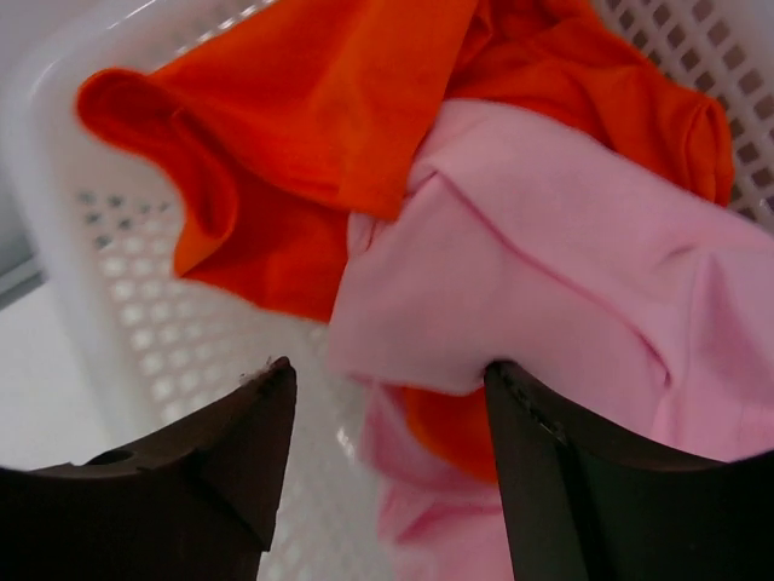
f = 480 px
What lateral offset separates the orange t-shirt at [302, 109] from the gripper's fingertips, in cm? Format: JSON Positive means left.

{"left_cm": 3.4}

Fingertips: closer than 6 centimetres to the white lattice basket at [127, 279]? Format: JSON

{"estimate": false}

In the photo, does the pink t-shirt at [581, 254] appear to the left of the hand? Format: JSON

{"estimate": false}

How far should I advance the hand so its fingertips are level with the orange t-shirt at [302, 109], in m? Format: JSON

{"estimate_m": 0.103}

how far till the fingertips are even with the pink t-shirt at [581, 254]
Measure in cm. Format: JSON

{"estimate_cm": 3.9}

